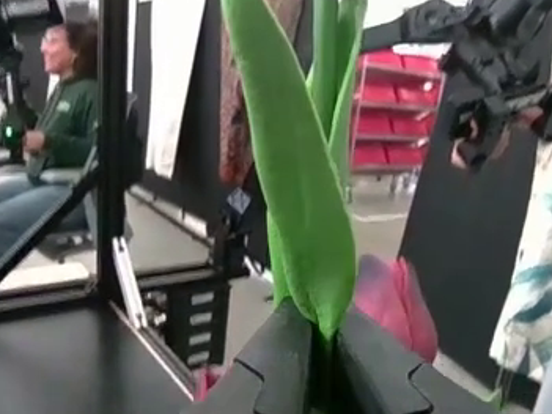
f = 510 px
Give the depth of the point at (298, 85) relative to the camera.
90 millimetres
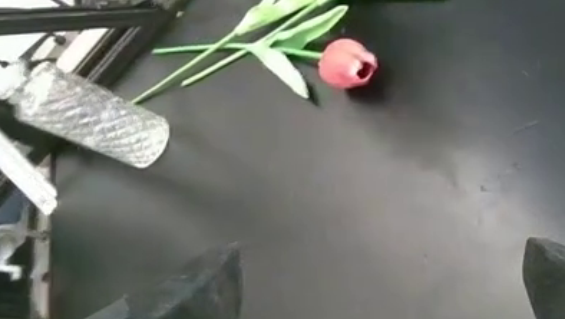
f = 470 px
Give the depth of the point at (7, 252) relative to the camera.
1767 millimetres
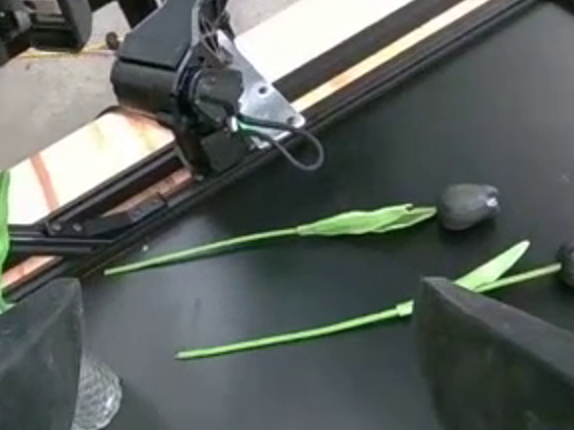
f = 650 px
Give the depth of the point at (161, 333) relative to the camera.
533 millimetres
